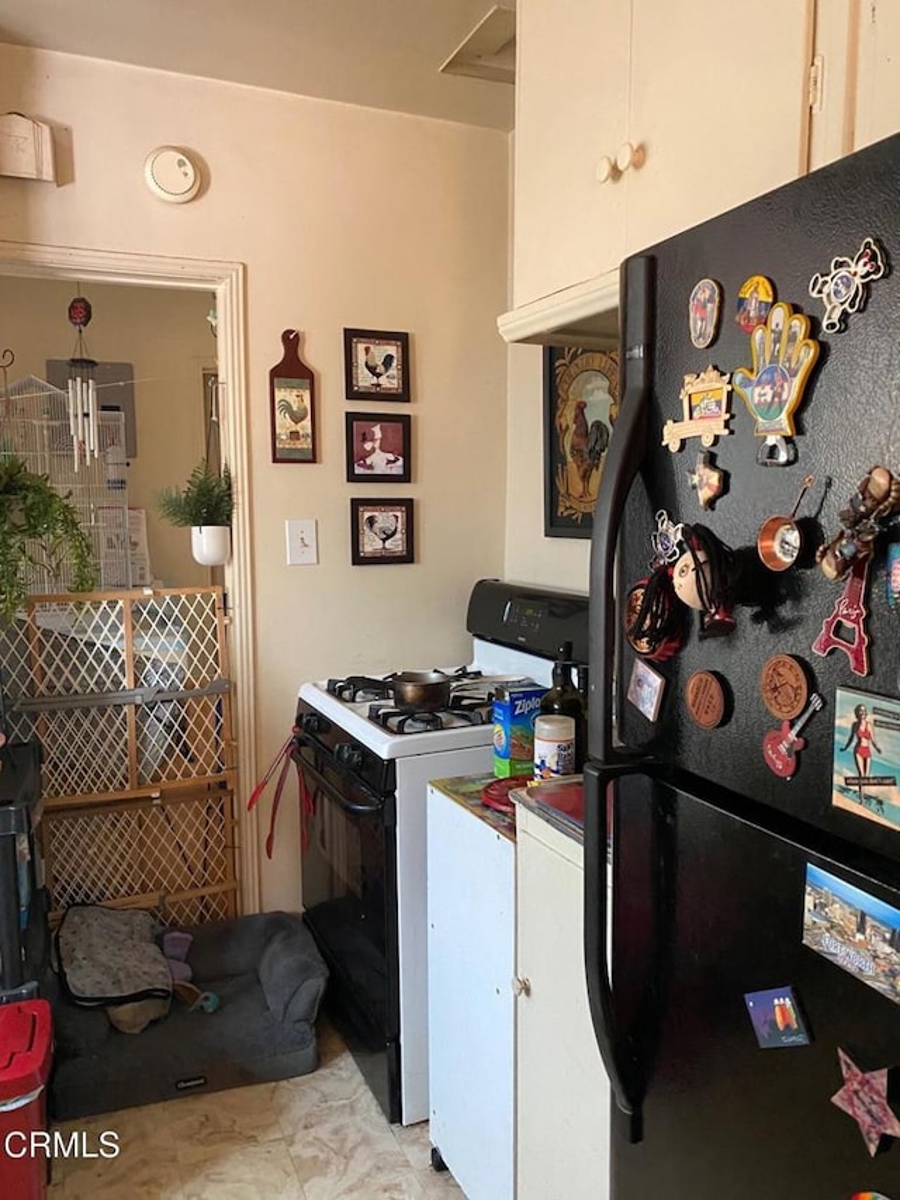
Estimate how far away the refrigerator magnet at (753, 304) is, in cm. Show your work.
Endpoints: (767, 277), (742, 330)
True size: about 5.2 cm
Apparent size = sqrt((767 - 742)^2 + (330 - 277)^2) = 59 px
Focal length: about 900 px
Distance from the camera = focal length * true size / apparent size = 900 * 5.2 / 59 = 79.3 cm
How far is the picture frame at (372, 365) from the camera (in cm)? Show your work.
Endpoints: (376, 330), (376, 401)
True size: about 20.7 cm
Apparent size = 401 - 330 = 71 px
Distance from the camera = focal length * true size / apparent size = 900 * 20.7 / 71 = 262.4 cm
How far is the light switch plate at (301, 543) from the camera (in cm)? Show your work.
Endpoints: (301, 519), (301, 567)
True size: about 13.8 cm
Apparent size = 567 - 519 = 48 px
Distance from the camera = focal length * true size / apparent size = 900 * 13.8 / 48 = 258.8 cm
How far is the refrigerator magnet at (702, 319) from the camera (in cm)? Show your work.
Endpoints: (707, 278), (700, 350)
True size: about 6.9 cm
Apparent size = sqrt((707 - 700)^2 + (350 - 278)^2) = 72 px
Distance from the camera = focal length * true size / apparent size = 900 * 6.9 / 72 = 86.2 cm
